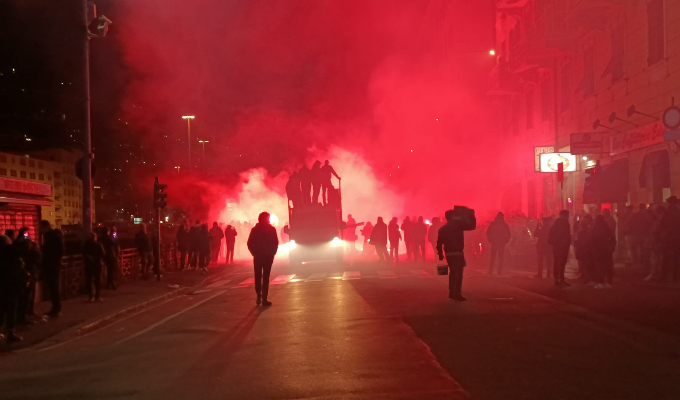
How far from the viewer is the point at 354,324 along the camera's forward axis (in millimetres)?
9781

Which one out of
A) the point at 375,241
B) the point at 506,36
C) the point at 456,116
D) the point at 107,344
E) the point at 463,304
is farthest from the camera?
the point at 456,116

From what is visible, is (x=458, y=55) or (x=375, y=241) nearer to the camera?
(x=375, y=241)

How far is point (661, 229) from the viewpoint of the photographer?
1508 cm

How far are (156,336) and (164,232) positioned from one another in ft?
63.4

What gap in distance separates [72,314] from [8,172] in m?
41.8

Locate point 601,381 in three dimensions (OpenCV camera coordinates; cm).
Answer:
(231, 160, 605)

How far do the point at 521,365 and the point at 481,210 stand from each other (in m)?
38.5

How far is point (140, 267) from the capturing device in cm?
2100

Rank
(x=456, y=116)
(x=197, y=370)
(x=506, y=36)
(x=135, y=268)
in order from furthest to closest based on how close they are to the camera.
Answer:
(x=456, y=116) > (x=506, y=36) > (x=135, y=268) > (x=197, y=370)

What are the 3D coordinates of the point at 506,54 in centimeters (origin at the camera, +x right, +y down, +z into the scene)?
(910, -796, 3744)

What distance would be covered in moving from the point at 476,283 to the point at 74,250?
1676 centimetres

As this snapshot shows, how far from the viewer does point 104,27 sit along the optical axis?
1616 centimetres

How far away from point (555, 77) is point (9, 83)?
2299cm

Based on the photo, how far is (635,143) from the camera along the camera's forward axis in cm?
2114

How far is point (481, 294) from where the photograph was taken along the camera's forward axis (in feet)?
43.3

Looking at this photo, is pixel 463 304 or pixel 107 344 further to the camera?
pixel 463 304

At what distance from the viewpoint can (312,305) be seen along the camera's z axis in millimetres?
12414

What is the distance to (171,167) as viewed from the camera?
68688 millimetres

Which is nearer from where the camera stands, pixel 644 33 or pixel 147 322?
pixel 147 322

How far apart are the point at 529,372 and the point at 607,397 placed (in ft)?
3.40

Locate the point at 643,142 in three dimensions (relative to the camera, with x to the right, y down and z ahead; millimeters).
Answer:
(9125, -1735, 20578)

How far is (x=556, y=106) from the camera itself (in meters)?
29.2
